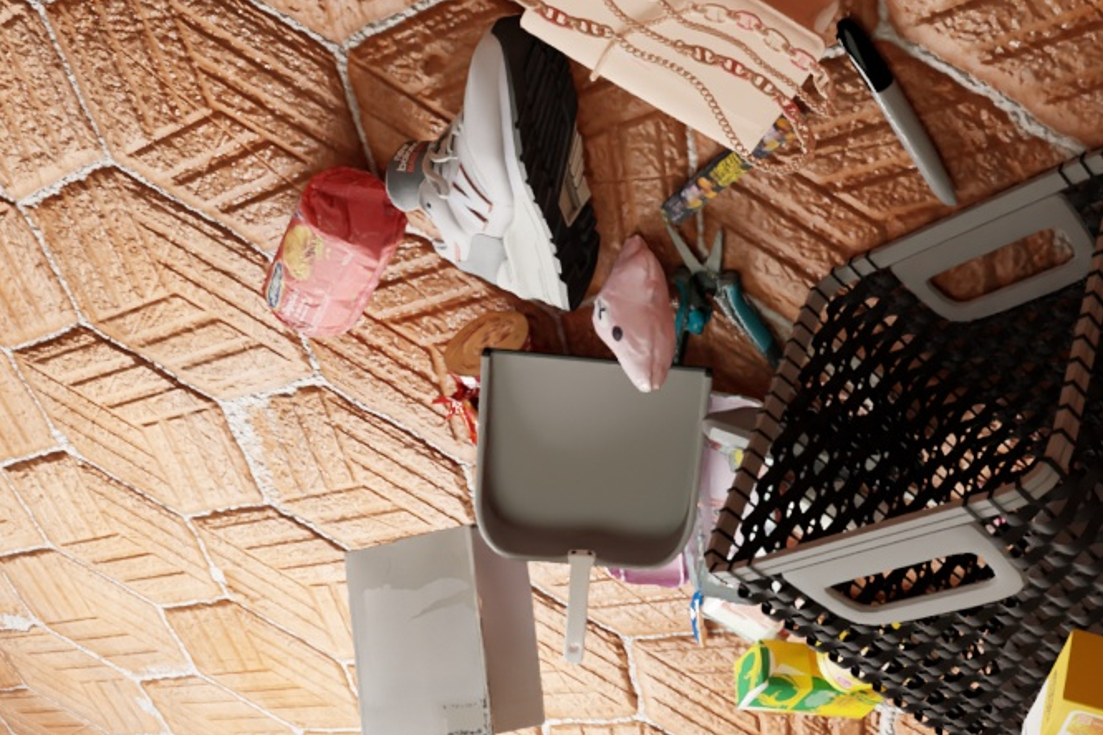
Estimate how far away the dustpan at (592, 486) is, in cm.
112.6
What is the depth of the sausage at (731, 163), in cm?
95.1
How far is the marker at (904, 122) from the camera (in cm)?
88.0
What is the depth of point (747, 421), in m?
1.04
